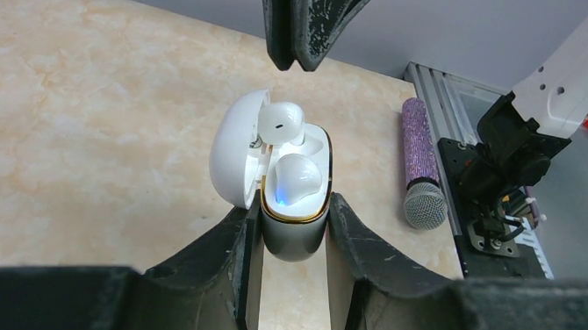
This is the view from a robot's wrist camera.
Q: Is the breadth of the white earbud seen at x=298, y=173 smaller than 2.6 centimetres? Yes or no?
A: Yes.
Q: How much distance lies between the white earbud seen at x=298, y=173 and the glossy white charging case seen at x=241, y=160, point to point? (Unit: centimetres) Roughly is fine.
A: 2 centimetres.
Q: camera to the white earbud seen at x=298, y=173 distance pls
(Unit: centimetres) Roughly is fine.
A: 12 centimetres.
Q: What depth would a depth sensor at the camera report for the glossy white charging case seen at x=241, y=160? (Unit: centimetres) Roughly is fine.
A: 11 centimetres.
